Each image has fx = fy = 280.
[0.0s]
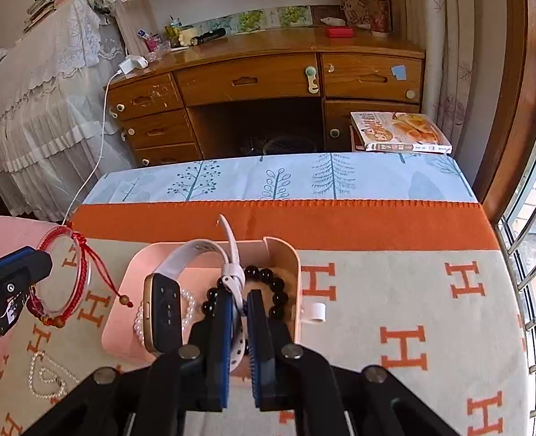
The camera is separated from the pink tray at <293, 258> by 0.243 metres.
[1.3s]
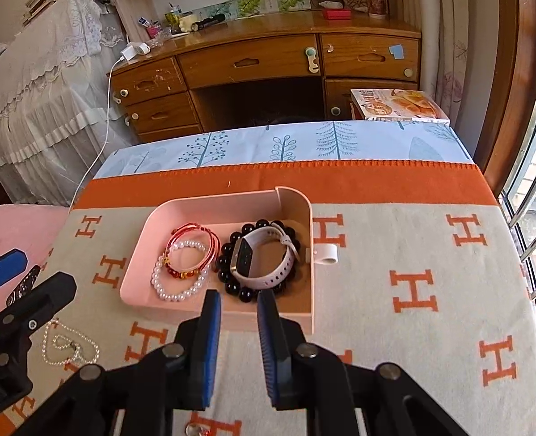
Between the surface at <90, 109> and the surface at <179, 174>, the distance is 0.929 metres.
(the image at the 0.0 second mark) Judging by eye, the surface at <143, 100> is 0.909 metres from the camera.
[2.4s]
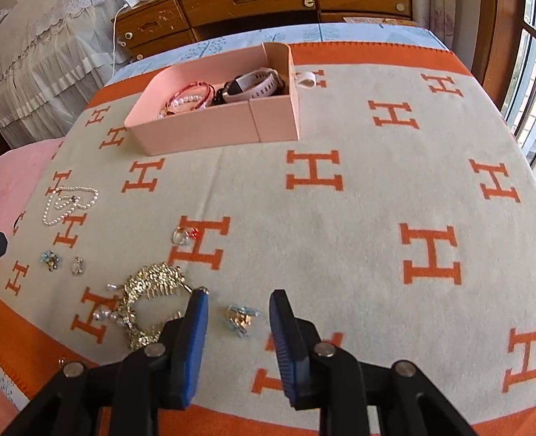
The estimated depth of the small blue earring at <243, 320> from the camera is 0.163 metres.
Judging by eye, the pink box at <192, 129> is 0.241 metres from the camera.
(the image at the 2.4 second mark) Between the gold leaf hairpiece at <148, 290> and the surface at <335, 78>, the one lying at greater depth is the surface at <335, 78>.
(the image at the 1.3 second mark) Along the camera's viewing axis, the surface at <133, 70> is 0.856 metres out.
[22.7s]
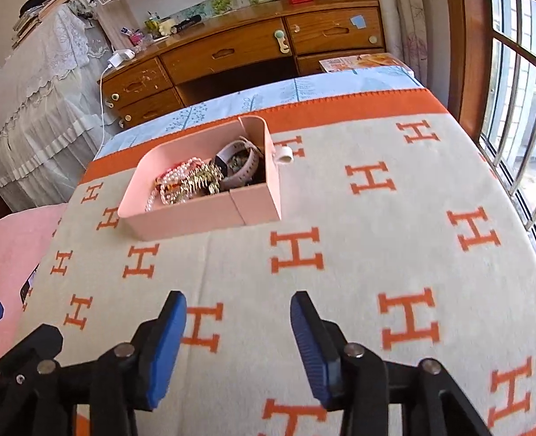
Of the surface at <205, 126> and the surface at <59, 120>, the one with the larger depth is the surface at <59, 120>.
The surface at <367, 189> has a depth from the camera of 0.262 metres.
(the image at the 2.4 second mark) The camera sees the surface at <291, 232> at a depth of 0.196 metres.
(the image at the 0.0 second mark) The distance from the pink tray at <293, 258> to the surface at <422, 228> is 0.171 metres.
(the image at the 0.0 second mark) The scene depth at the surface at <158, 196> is 0.405 metres.
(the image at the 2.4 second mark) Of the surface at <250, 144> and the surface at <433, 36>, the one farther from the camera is the surface at <433, 36>.
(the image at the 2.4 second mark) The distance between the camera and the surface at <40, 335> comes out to 0.184 metres.
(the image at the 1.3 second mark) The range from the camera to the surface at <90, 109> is 0.944 metres.
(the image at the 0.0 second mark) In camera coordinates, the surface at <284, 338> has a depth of 0.088 metres.
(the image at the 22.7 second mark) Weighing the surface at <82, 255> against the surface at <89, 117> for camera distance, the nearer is the surface at <82, 255>.
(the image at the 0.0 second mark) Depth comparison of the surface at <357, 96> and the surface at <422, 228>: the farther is the surface at <357, 96>.
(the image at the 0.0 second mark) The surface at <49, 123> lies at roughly 0.918 metres from the camera.
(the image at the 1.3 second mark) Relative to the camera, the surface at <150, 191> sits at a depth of 0.385 metres.
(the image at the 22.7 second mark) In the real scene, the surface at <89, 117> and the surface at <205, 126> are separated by 0.992 metres, point to point.
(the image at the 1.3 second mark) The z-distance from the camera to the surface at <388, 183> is 0.317 metres.
